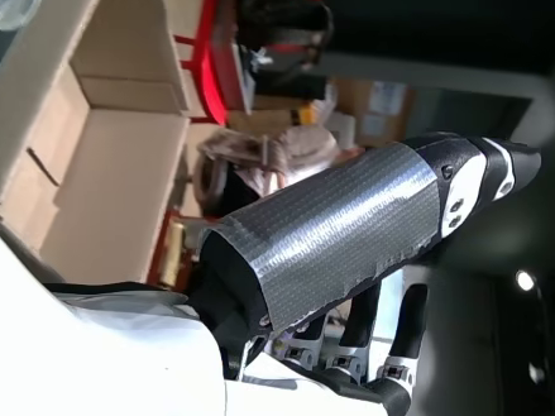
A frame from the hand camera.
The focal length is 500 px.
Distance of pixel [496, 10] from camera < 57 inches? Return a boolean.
False
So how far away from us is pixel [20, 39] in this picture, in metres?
~0.272 metres.
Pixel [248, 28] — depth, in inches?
~70.2 inches.
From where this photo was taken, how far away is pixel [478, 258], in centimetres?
~485.0 centimetres.
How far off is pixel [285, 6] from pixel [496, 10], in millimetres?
~1753 millimetres.
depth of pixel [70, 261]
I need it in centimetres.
~41.3 centimetres.
